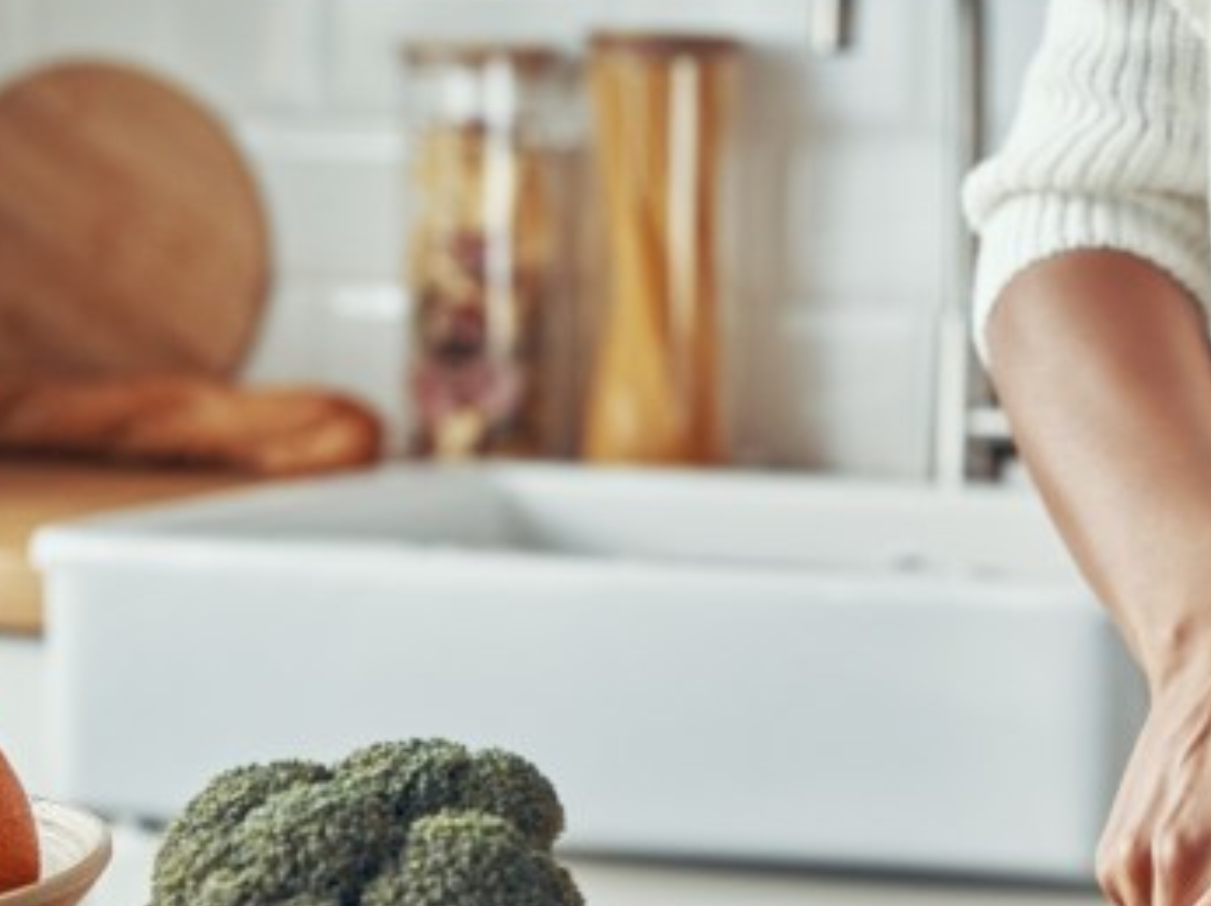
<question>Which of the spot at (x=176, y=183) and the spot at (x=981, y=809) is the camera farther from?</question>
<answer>spot at (x=176, y=183)</answer>
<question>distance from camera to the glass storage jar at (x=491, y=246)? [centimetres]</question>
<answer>333</answer>
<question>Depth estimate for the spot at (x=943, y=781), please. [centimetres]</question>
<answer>260</answer>
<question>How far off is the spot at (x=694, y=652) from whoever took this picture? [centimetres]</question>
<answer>263</answer>
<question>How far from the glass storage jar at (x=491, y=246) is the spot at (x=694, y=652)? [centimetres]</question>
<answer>76</answer>
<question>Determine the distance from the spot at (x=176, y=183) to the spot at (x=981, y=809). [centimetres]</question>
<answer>109</answer>
